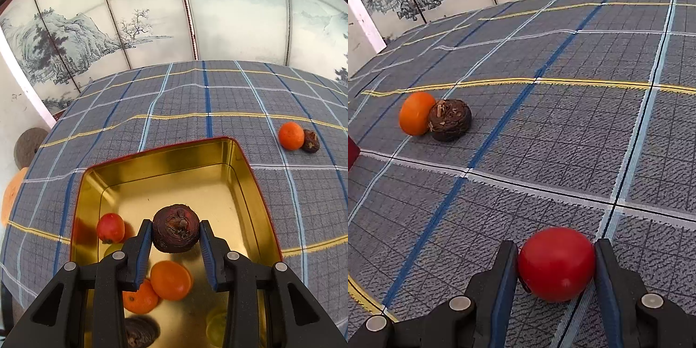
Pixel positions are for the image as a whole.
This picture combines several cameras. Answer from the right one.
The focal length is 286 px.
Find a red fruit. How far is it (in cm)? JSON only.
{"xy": [556, 263], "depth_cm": 10.2}
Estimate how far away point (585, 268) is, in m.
0.10
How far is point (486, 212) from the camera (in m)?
0.16
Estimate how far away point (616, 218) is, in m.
0.14
